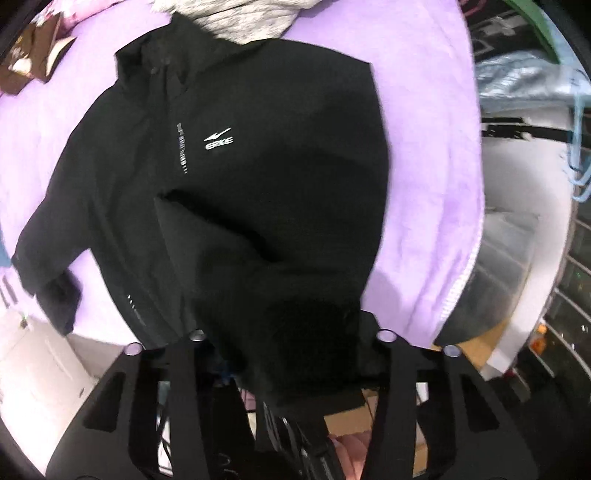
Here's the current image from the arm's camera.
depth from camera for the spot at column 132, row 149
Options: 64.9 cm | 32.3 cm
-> 32.3 cm
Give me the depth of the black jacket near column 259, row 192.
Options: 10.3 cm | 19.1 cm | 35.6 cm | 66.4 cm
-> 35.6 cm
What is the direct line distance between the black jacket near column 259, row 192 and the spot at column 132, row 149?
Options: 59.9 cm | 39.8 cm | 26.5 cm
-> 26.5 cm
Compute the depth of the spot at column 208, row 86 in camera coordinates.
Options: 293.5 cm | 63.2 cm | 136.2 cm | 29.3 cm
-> 29.3 cm
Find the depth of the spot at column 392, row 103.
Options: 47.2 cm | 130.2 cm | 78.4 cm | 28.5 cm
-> 28.5 cm
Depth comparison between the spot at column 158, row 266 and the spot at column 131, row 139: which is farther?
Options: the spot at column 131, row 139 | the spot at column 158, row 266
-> the spot at column 158, row 266
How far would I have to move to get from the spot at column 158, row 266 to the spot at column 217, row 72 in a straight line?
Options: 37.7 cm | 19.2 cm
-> 37.7 cm
